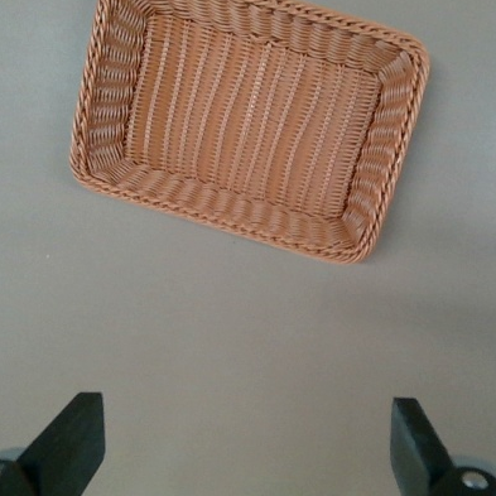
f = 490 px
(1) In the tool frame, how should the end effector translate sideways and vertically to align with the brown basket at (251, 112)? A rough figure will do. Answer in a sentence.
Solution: It's 2 centimeters to the left and 17 centimeters up in the gripper's frame.
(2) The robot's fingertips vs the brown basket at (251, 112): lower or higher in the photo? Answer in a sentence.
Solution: In the photo, the robot's fingertips appear lower than the brown basket at (251, 112).
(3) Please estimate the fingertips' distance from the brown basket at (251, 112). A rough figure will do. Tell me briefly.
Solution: 45 centimeters from the fingertips.
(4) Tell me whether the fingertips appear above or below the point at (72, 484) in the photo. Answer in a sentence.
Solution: In the photo, the fingertips are above the point at (72, 484).
